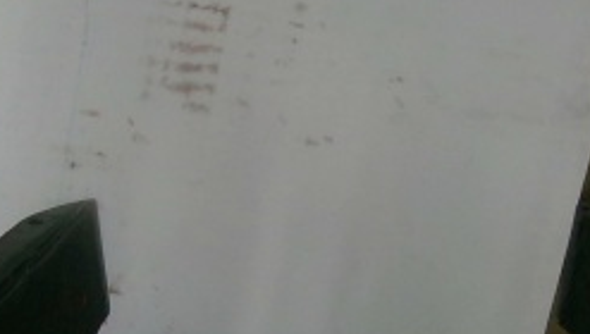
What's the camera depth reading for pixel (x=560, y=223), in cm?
31.1

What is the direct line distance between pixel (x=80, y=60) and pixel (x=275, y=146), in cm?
12.1

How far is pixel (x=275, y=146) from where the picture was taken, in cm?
30.1

